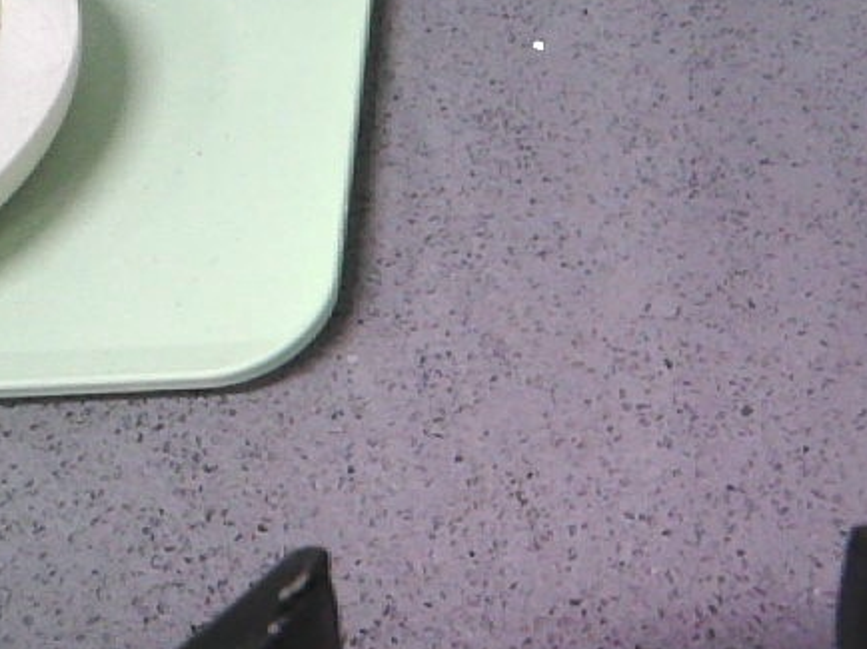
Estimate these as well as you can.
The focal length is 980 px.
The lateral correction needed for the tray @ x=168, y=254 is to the left.
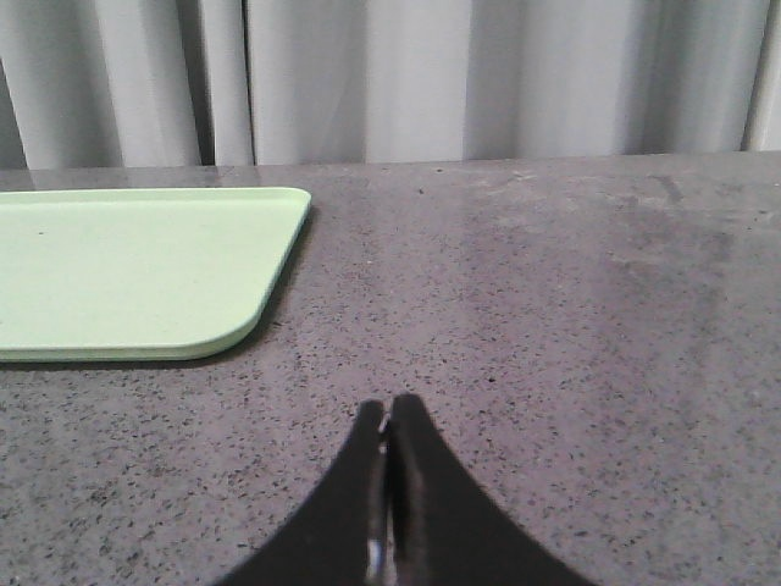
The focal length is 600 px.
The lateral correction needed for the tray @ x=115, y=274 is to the left.
